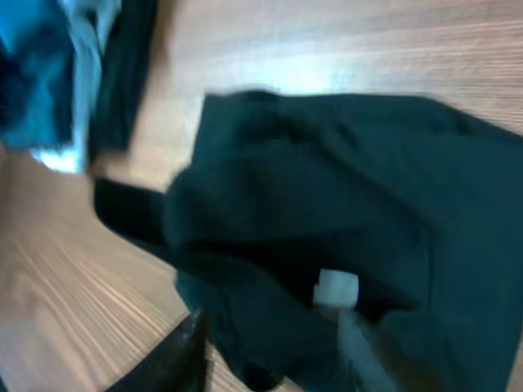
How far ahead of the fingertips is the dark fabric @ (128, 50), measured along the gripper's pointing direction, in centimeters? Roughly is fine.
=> The fingertips would come level with the dark fabric @ (128, 50) after a forward move of 38 cm.
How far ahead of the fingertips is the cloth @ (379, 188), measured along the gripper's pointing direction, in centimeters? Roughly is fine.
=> The fingertips would come level with the cloth @ (379, 188) after a forward move of 12 cm.
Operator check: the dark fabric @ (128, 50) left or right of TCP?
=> Compared with the jaws, the dark fabric @ (128, 50) is off to the left.
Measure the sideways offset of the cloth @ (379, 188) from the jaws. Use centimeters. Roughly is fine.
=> The left-right offset of the cloth @ (379, 188) with respect to the end effector is 6 cm to the right.
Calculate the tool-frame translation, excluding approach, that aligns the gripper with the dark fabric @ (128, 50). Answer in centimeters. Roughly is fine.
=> The alignment correction needed for the dark fabric @ (128, 50) in the end effector's frame is 19 cm to the left and 5 cm up.
